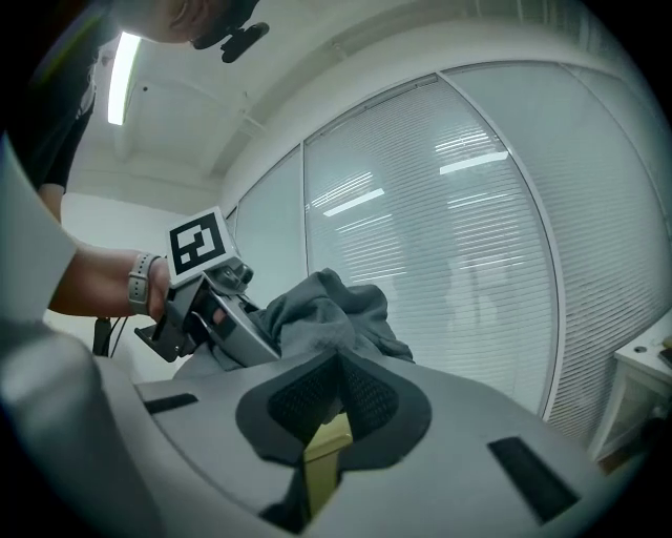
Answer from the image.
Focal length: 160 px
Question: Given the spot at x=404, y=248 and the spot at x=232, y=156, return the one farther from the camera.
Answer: The spot at x=232, y=156 is further.

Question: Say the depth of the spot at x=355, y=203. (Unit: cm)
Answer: The camera is 75.2 cm from the spot at x=355, y=203.

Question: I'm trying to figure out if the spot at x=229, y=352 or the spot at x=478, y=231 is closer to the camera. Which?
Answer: The spot at x=229, y=352 is nearer the lens.

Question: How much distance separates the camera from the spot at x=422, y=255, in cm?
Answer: It's roughly 56.5 cm from the lens.

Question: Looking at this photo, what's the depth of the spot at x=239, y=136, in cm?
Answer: Depth: 174.1 cm.

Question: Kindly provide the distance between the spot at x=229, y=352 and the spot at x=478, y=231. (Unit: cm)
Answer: That's roughly 72.7 cm.

